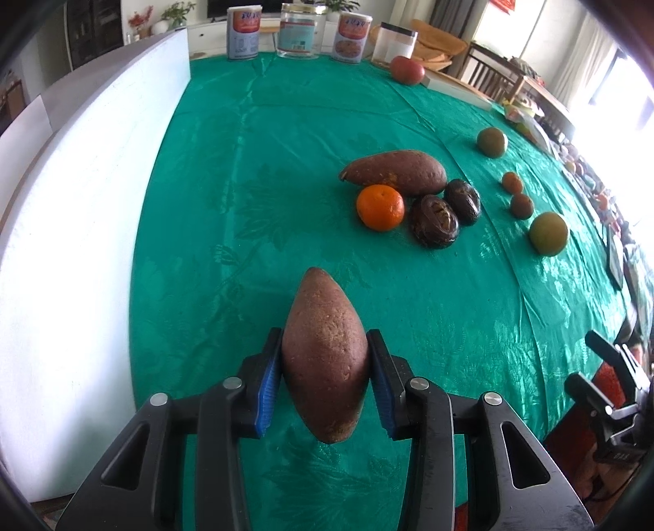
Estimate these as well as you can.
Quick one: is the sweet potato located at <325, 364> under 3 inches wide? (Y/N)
Y

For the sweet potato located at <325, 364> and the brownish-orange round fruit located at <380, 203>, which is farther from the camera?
It would be the brownish-orange round fruit.

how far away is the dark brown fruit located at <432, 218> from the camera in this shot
Roughly 6.5 inches.

